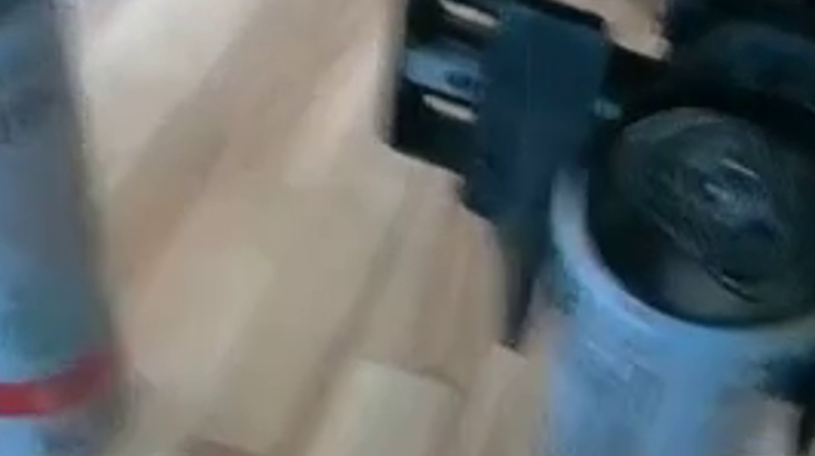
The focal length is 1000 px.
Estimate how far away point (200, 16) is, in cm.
50.7
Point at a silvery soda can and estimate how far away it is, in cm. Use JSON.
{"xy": [697, 322], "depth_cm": 19.1}
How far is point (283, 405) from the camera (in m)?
0.340
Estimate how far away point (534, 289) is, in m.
0.205
